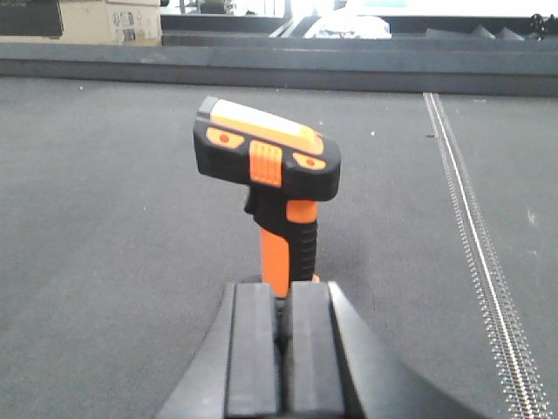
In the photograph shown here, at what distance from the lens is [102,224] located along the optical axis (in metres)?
0.51

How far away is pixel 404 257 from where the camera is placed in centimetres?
44.5

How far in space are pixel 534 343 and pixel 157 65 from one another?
0.87 metres

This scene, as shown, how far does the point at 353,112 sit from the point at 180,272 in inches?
19.23

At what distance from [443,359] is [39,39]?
1.07 metres

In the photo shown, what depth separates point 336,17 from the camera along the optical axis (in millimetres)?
1629

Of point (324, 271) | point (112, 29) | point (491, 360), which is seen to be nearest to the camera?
point (491, 360)

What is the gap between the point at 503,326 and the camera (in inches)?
14.36

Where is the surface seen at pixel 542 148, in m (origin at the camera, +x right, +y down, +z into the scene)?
(0.389, -0.070, 0.643)

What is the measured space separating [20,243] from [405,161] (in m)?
0.50

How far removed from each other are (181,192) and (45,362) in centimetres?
26.7

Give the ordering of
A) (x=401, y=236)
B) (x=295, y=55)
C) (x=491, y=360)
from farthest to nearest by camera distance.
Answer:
(x=295, y=55), (x=401, y=236), (x=491, y=360)

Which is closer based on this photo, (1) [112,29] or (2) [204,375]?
(2) [204,375]

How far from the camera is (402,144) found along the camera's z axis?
67.4cm

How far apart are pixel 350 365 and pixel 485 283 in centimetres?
38.1

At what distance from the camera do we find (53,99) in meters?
0.90

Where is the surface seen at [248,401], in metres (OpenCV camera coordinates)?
(-0.006, 0.036, 0.077)

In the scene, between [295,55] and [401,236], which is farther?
[295,55]

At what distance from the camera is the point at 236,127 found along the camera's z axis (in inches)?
11.14

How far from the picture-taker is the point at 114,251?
46.4 centimetres

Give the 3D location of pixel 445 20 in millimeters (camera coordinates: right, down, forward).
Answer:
(696, -735, 1819)

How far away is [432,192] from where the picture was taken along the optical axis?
1.804 ft
